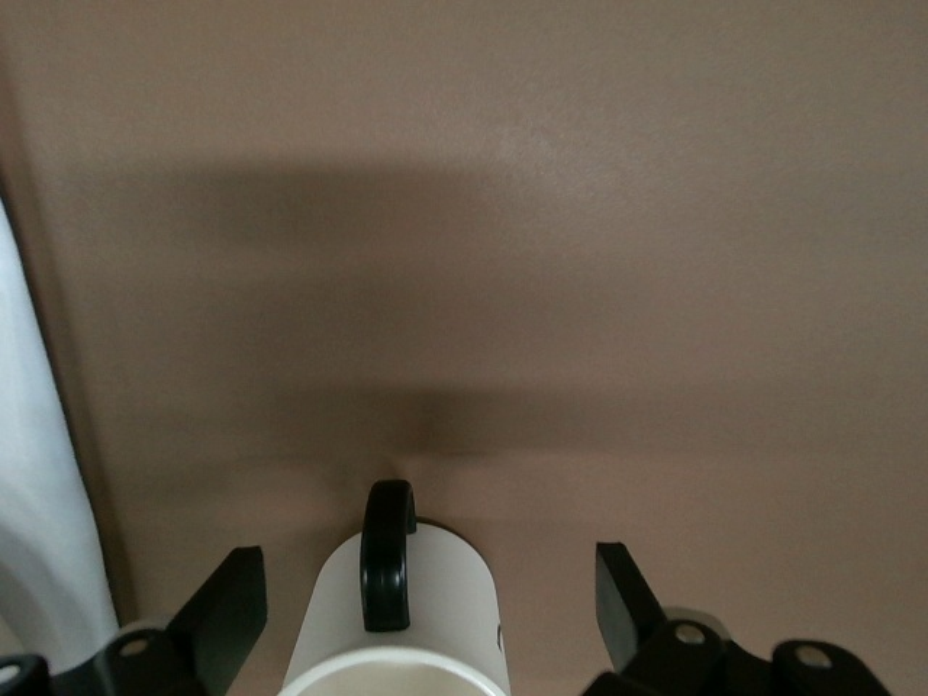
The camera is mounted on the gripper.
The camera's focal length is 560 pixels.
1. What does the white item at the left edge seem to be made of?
It seems to be made of fabric or another soft sheet material.
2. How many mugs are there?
There is one mug.
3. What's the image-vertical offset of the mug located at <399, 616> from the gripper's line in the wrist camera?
Down: 3.7 cm
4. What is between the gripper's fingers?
A white mug with a black handle.
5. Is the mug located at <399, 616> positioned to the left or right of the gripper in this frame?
Left
